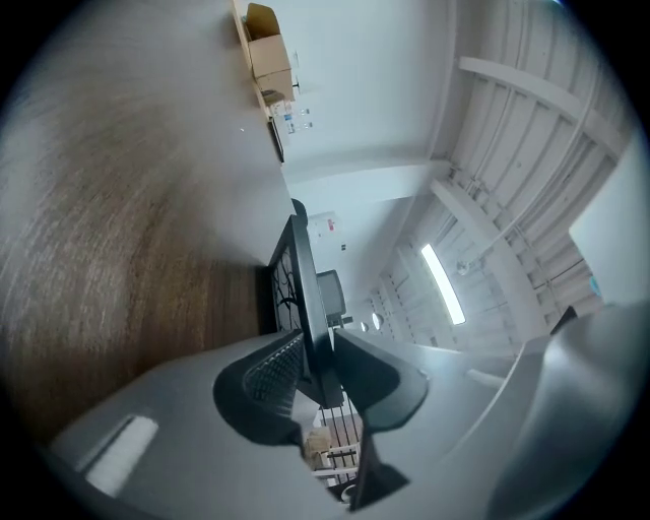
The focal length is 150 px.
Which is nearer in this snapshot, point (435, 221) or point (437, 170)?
point (437, 170)

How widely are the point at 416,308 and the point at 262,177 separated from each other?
12.902 ft

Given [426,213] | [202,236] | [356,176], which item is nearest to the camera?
[202,236]

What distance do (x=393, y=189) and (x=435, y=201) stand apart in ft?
3.041

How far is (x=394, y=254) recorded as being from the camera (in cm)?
354.6

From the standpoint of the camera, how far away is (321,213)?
205.2 centimetres

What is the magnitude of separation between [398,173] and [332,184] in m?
0.769

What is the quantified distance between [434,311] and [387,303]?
5.707 ft

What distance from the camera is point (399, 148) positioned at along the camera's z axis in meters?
1.436

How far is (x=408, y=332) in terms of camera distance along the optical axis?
354.7 centimetres

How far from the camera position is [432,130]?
1237 mm

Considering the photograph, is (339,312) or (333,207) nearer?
(339,312)

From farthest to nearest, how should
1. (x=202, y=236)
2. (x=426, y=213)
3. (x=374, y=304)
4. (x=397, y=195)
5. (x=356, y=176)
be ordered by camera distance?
1. (x=374, y=304)
2. (x=426, y=213)
3. (x=397, y=195)
4. (x=356, y=176)
5. (x=202, y=236)

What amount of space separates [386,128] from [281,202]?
1.594m

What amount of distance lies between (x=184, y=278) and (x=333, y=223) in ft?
6.676

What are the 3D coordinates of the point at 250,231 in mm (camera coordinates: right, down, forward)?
(-87, -31, 165)

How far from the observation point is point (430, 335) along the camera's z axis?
2.727 m

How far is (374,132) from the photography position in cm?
125.3

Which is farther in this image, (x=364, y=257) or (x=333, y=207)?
(x=364, y=257)

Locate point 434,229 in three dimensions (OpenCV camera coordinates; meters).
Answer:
(1.771, -0.475, 2.189)

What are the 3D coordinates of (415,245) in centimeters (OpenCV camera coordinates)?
(176.3, -25.0, 275.4)

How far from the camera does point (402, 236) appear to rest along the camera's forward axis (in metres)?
2.802

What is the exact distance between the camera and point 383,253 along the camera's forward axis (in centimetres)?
340.5
